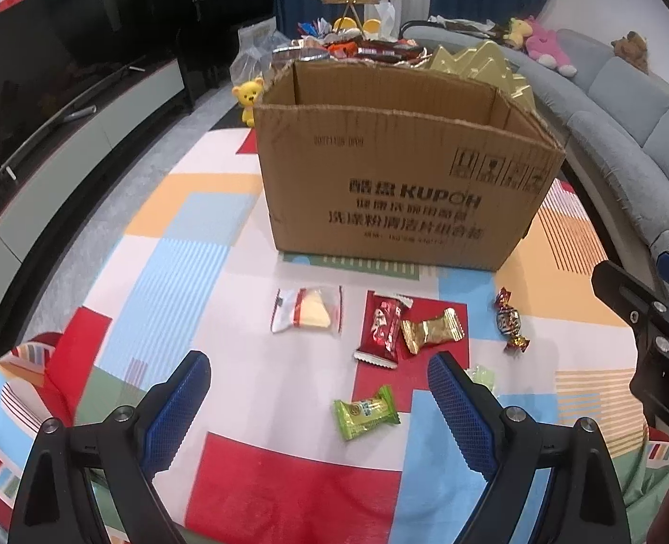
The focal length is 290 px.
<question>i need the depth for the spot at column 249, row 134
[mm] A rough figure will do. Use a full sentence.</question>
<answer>Measured from the camera, the spot at column 249, row 134 is 437 millimeters away.</answer>
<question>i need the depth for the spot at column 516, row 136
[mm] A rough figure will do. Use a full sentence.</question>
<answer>Measured from the camera, the spot at column 516, row 136 is 152 millimeters away.</answer>
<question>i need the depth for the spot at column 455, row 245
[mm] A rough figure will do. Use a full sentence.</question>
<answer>Measured from the camera, the spot at column 455, row 245 is 248 millimeters away.</answer>
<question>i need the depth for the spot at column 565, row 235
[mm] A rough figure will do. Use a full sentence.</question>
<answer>Measured from the camera, the spot at column 565, row 235 is 319 millimeters away.</answer>
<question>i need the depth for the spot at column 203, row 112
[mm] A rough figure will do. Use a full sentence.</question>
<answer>Measured from the camera, the spot at column 203, row 112 is 1463 millimeters away.</answer>
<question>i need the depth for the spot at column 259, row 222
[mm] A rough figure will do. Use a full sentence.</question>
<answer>Measured from the camera, the spot at column 259, row 222 is 317 millimeters away.</answer>
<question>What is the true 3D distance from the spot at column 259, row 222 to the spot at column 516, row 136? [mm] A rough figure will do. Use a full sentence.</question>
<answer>The vector from the spot at column 259, row 222 to the spot at column 516, row 136 has a length of 267 millimeters.</answer>
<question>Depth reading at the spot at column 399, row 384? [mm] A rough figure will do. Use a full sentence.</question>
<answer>The distance between the camera and the spot at column 399, row 384 comes out to 216 millimeters.</answer>
